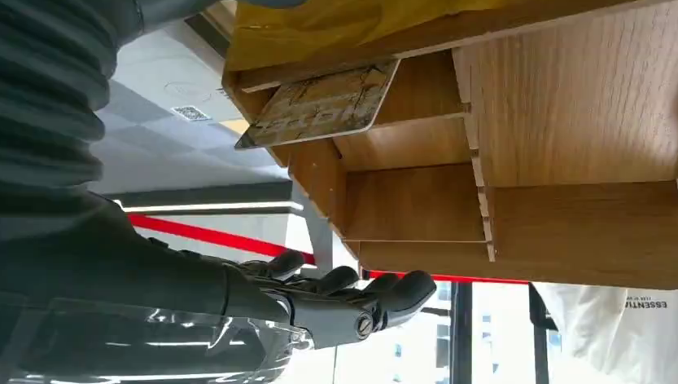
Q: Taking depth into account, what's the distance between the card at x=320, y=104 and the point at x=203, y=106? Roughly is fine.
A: roughly 18 centimeters
